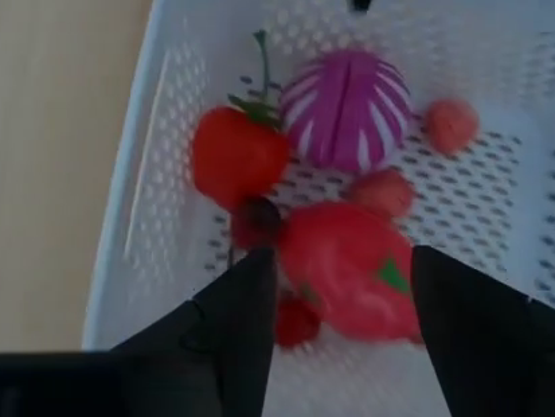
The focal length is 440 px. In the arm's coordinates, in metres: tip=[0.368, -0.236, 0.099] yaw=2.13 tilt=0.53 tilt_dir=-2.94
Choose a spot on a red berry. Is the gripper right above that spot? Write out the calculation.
Red berry: at (297, 322)
Spot straight below the gripper: (300, 265)
Gap right in the picture ≈ 0.003 m
Gap up in the picture ≈ -0.024 m
Picture right, in the arm's axes = (cos(yaw), sin(yaw)) = (cos(2.13), sin(2.13)) = (-0.531, 0.848)
Picture up, in the arm's axes = (-sin(yaw), cos(yaw)) = (-0.848, -0.531)
Move = gap right × picture right + gap up × picture up = 0.003 × (-0.531, 0.848) + (-0.024) × (-0.848, -0.531) = (0.019, 0.015) m
Goal = tip + move = (0.368, -0.236) + (0.019, 0.015) = (0.387, -0.221) m
Length of the move = √(0.019² + 0.015²) = 0.024 m
Lined up (within 0.02 m)? 0.024 ≥ 0.02, so no
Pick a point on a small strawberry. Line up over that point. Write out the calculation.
Small strawberry: at (255, 217)
Spot straight below the gripper: (300, 265)
Gap right in the picture ≈ -0.016 m
Gap up in the picture ≈ 0.020 m
Picture right, in the arm's axes = (cos(yaw), sin(yaw)) = (cos(2.13), sin(2.13)) = (-0.531, 0.848)
Picture up, in the arm's axes = (-sin(yaw), cos(yaw)) = (-0.848, -0.531)
Move = gap right × picture right + gap up × picture up = -0.016 × (-0.531, 0.848) + 0.020 × (-0.848, -0.531) = (-0.008, -0.024) m
Goal = tip + move = (0.368, -0.236) + (-0.008, -0.024) = (0.360, -0.260) m
Length of the move = √((-0.008)² + (-0.024)²) = 0.025 m
Already lined up (within 0.02 m)? 0.025 ≥ 0.02, so no
